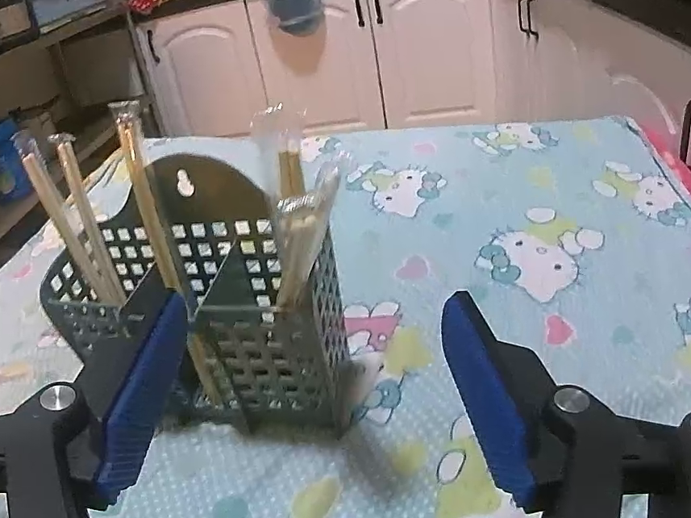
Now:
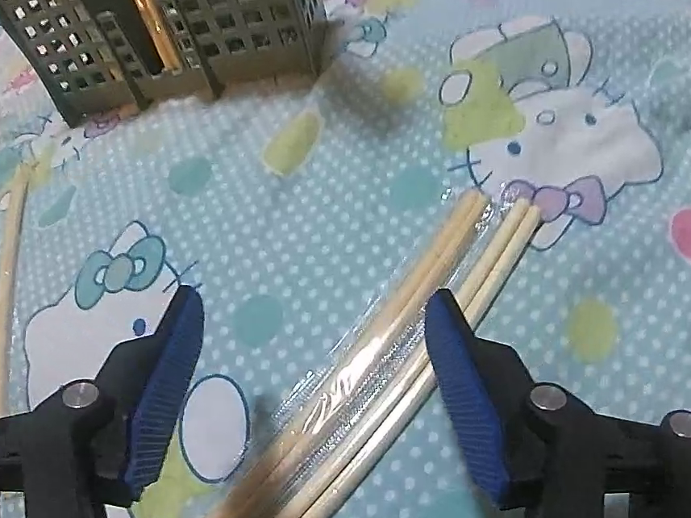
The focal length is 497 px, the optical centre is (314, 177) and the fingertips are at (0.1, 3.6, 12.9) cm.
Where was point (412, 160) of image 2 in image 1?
out of view
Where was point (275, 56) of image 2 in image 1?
[305, 414]
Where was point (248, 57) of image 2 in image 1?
[282, 411]
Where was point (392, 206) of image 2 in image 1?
out of view
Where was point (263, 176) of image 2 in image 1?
out of view
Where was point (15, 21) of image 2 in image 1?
[72, 330]
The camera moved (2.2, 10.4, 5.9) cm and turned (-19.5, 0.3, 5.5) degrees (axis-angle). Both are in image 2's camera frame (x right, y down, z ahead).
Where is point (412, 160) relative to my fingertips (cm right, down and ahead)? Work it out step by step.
Match in image 1: out of view, so can't triangulate
Depth by eye ≈ 19.5 cm
Right of the camera = (x - centre x) * depth / focal length = (412 - 314) * 19.5 / 497 = 3.8 cm
Down from the camera = (y - centre y) * depth / focal length = (160 - 177) * 19.5 / 497 = -0.7 cm
From the fingertips = (right, down, depth) - fingertips = (3.8, -0.7, 19.5) - (0.1, 3.6, 12.9) = (3.7, -4.3, 6.6) cm
Would the fingertips close on that exact spot? no
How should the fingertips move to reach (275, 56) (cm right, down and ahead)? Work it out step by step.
Match in image 1: (305, 414)
Lens distortion: too large to triangulate
Depth by eye ≈ 24.7 cm
Right of the camera ≈ -2.0 cm
Down from the camera ≈ -6.2 cm
From the fingertips = (right, down, depth) - fingertips = (-2.0, -6.2, 24.7) - (0.1, 3.6, 12.9) = (-2.1, -9.8, 11.8) cm
Would the fingertips close on that exact spot? no
